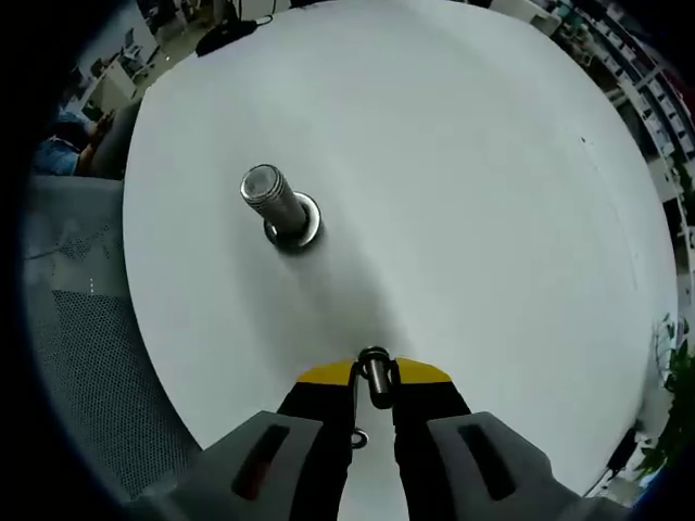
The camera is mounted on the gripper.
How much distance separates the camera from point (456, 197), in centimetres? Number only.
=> 15.5
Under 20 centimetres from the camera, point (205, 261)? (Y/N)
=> Y
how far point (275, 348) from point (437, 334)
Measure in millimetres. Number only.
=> 106
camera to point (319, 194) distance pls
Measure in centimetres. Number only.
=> 15.0
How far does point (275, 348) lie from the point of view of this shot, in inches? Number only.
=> 5.2
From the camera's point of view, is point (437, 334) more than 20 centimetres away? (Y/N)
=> N
